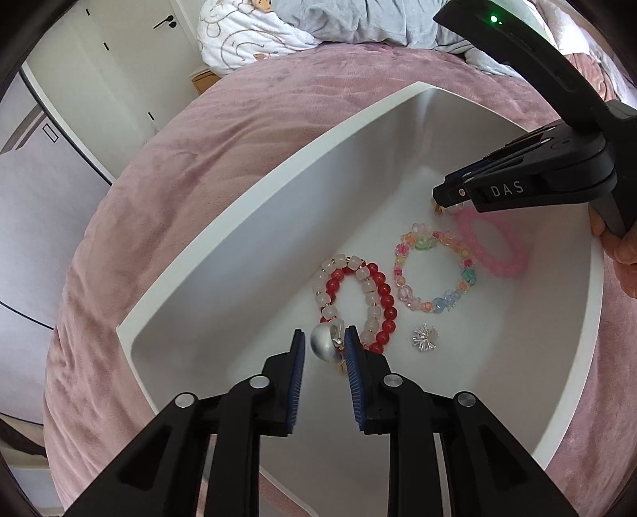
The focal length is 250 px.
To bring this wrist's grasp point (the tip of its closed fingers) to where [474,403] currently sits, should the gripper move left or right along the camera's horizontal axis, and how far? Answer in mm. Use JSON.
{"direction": "right", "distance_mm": 49}

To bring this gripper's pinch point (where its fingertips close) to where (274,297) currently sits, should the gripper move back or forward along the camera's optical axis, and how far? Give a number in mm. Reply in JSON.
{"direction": "forward", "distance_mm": 34}

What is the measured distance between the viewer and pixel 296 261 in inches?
6.29

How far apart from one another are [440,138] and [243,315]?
232 millimetres

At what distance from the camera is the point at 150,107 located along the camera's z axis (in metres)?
1.358

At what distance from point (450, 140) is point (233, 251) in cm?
21.4

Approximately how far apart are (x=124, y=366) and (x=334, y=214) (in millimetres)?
242

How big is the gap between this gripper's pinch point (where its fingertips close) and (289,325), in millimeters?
54

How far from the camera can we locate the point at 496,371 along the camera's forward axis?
13.9cm

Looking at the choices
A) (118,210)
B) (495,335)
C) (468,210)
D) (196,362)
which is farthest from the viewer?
(118,210)

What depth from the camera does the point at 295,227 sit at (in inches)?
5.38

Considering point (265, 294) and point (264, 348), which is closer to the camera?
point (265, 294)

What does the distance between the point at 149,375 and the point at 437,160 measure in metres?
0.291

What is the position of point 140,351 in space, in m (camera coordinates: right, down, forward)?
(-0.085, 0.036, 0.088)

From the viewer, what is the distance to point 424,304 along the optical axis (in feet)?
0.562

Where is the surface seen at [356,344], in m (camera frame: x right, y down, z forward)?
(0.015, 0.030, 0.099)

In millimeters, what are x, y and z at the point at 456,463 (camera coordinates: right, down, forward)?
(37, 52, 44)

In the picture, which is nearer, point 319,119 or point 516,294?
point 516,294

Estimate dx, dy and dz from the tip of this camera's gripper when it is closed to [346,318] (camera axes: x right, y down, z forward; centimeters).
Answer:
(1.9, -0.3, 4.5)

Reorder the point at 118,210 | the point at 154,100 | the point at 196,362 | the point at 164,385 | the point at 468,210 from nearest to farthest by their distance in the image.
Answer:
the point at 164,385 → the point at 196,362 → the point at 468,210 → the point at 118,210 → the point at 154,100

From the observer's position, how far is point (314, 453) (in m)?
0.138

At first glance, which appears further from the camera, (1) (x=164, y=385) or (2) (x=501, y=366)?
(2) (x=501, y=366)

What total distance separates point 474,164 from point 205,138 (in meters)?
0.354

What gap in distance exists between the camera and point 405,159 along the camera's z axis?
0.635ft

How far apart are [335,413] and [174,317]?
4.75 inches

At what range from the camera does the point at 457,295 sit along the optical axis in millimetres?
171

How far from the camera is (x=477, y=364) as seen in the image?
146 millimetres
